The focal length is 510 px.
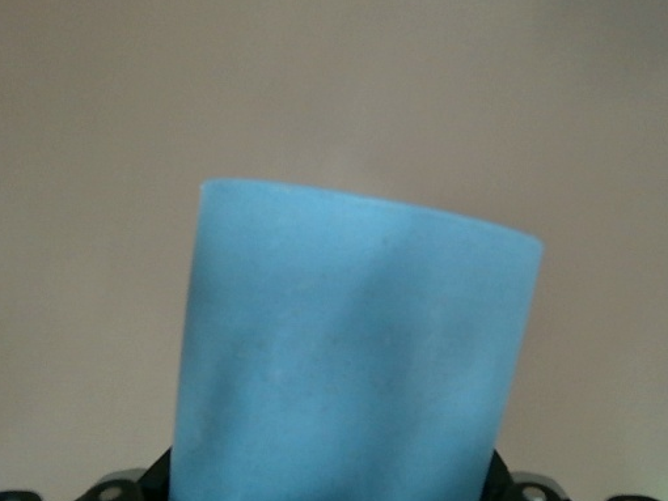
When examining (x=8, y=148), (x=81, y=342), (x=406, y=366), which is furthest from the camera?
(x=81, y=342)

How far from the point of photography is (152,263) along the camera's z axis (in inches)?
22.28

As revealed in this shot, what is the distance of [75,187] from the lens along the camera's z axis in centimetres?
55.0

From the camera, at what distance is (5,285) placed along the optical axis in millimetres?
649

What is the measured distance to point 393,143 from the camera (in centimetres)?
43.1

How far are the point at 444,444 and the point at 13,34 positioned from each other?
0.563m

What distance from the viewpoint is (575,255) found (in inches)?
16.73

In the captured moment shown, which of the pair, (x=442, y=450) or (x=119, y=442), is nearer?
(x=442, y=450)

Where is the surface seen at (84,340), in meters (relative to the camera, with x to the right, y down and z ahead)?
(-0.312, 0.114, 0.653)

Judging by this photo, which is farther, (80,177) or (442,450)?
(80,177)

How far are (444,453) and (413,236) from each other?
42mm

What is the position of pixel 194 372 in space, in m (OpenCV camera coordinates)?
(-0.025, 0.022, 0.093)

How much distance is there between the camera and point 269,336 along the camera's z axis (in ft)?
0.269

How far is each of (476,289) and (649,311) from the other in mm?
427

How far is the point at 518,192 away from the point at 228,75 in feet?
0.879

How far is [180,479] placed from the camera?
0.100 metres

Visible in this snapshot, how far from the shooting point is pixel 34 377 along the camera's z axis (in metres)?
0.716

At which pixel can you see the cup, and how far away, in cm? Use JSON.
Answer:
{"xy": [351, 387], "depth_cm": 8.2}
